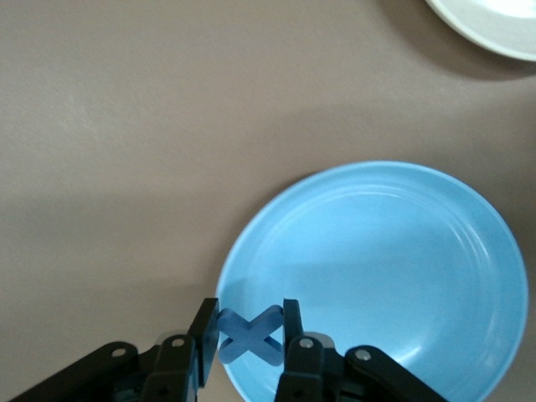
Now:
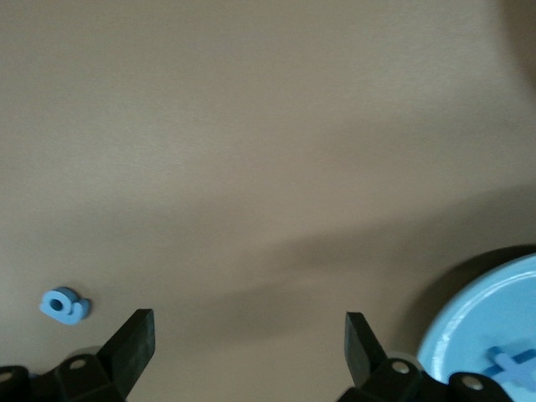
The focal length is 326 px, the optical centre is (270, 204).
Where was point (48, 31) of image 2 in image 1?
out of view
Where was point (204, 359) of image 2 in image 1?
[0, 261]
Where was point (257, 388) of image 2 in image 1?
[62, 300]
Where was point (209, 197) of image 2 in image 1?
[22, 60]
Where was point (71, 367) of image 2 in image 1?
on the gripper
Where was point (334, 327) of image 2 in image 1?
[155, 237]
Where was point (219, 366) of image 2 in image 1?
[18, 270]
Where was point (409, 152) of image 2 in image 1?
[250, 47]
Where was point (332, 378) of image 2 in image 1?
[149, 295]
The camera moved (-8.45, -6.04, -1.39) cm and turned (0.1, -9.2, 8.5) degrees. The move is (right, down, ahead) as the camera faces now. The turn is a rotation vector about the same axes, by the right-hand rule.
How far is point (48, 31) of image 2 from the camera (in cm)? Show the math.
Match in image 1: out of view, so can't triangulate
Estimated depth ~ 21.9 cm
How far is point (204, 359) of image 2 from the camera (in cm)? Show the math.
Match in image 1: (0, 261)
Lens distortion: small
Corrected for the turn = (0, 261) rotated by (-0.1, 9.2, -8.5) degrees = (88, 287)
Parallax in x = 88 - 204 = -116 px
Pixels from centre = 88 - 270 = -182 px
Depth = (focal length * move right - pixels from centre * move ahead) / parallax = (326 * (-8.45) - (-182) * (-1.39)) / (-116) = (-2754.7 - 252.98) / (-116) = -3007.68 / (-116) = 25.9 cm
